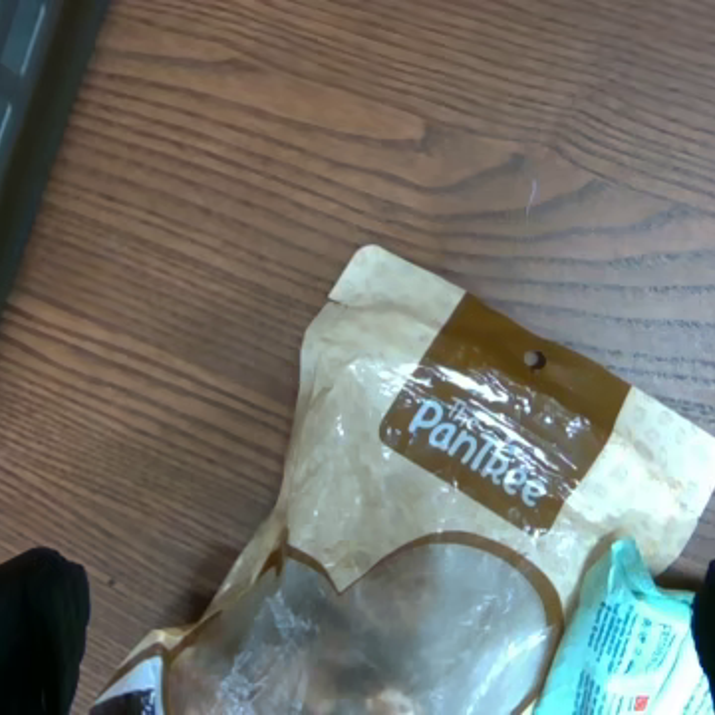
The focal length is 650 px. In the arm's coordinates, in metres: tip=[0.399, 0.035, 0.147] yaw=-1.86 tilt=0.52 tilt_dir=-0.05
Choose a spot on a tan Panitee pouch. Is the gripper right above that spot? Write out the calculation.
Tan Panitee pouch: at (485, 457)
Where the gripper would land: (429, 473)
Error right in the picture ≈ 0.019 m
Error up in the picture ≈ 0.006 m
Picture right, in the arm's axes = (cos(yaw), sin(yaw)) = (cos(-1.86), sin(-1.86)) = (-0.285, -0.958)
Picture up, in the arm's axes = (-sin(yaw), cos(yaw)) = (0.958, -0.285)
Move = error right × picture right + error up × picture up = 0.019 × (-0.285, -0.958) + 0.006 × (0.958, -0.285) = (0.000, -0.020) m
Goal = tip + move = (0.399, 0.035) + (0.000, -0.020) = (0.399, 0.015) m
Length of the move = √(0.000² + (-0.020)²) = 0.02000 m
Lined up (within 0.02 m)? 0.02000 ≥ 0.02, so no
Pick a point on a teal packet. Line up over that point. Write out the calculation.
Teal packet: at (626, 668)
Where the gripper would land: (429, 473)
Error right in the picture ≈ 0.064 m
Error up in the picture ≈ -0.059 m
Picture right, in the arm's axes = (cos(yaw), sin(yaw)) = (cos(-1.86), sin(-1.86)) = (-0.285, -0.958)
Picture up, in the arm's axes = (-sin(yaw), cos(yaw)) = (0.958, -0.285)
Move = error right × picture right + error up × picture up = 0.064 × (-0.285, -0.958) + (-0.059) × (0.958, -0.285) = (-0.075, -0.044) m
Goal = tip + move = (0.399, 0.035) + (-0.075, -0.044) = (0.324, -0.009) m
Length of the move = √((-0.075)² + (-0.044)²) = 0.087 m
Lined up already (within 0.02 m)? 0.087 ≥ 0.02, so no
